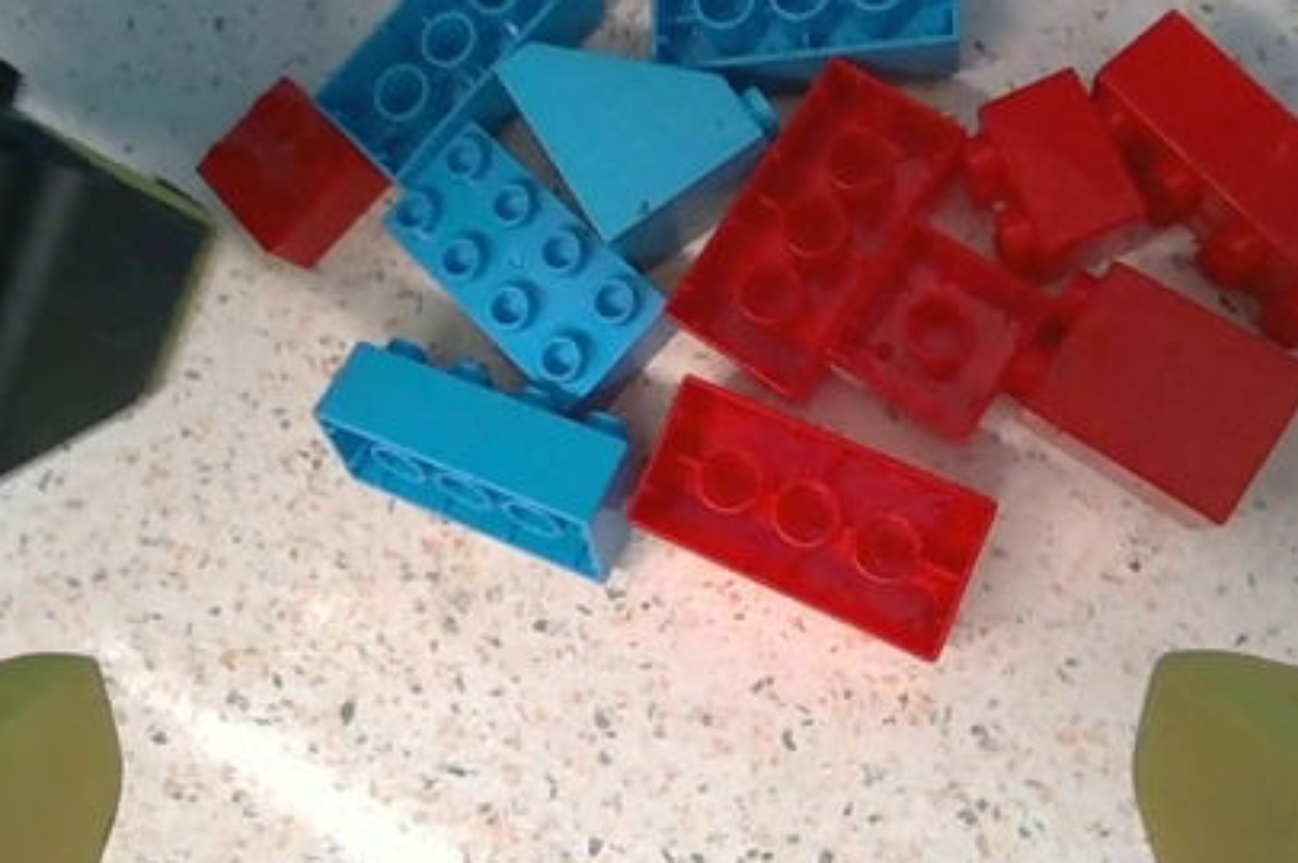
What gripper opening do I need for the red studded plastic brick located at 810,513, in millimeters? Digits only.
30

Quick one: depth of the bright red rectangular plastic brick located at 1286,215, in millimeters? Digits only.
218

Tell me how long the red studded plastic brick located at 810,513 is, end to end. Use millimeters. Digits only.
62

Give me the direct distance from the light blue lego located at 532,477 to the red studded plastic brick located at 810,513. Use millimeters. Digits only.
54

